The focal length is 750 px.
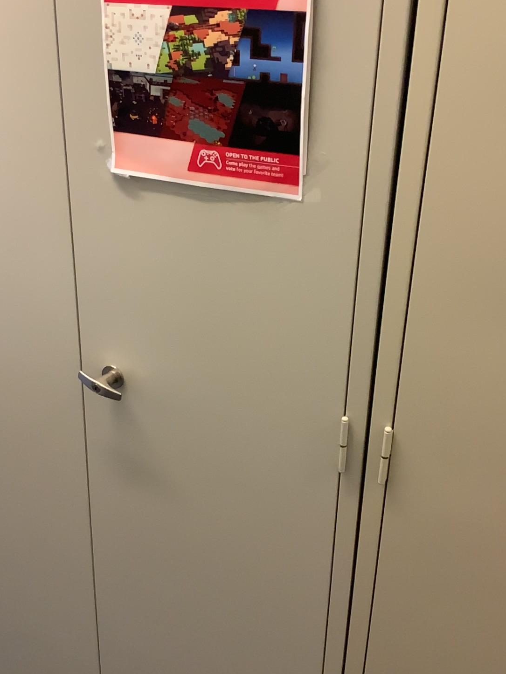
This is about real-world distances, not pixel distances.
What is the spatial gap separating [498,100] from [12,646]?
4.98 feet

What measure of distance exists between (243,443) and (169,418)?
13 cm

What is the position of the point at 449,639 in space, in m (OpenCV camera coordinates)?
(0.29, 0.45, 1.13)

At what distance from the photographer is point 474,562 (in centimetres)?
106

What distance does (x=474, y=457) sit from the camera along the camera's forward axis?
39.2 inches

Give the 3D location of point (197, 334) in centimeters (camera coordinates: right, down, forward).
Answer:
(-8, 0, 113)

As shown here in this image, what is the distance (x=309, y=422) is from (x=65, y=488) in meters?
0.55

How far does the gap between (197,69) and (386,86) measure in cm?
25

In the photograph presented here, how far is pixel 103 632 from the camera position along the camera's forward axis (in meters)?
1.51

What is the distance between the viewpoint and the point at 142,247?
1112 millimetres

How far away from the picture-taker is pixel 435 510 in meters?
1.05

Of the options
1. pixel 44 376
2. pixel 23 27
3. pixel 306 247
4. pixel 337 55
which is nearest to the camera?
pixel 337 55

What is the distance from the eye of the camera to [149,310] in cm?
115

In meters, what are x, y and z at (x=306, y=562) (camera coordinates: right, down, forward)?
(0.08, 0.36, 1.20)

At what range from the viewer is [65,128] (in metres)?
1.09

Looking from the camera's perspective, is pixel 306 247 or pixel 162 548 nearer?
pixel 306 247

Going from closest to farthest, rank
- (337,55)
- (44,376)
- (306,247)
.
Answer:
(337,55), (306,247), (44,376)

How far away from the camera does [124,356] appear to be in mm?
1212

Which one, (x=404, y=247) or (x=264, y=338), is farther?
(x=264, y=338)

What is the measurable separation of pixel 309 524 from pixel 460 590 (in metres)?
0.24

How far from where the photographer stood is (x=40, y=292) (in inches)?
49.0

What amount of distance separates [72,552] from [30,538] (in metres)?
0.11

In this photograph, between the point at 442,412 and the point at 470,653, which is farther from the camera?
the point at 470,653
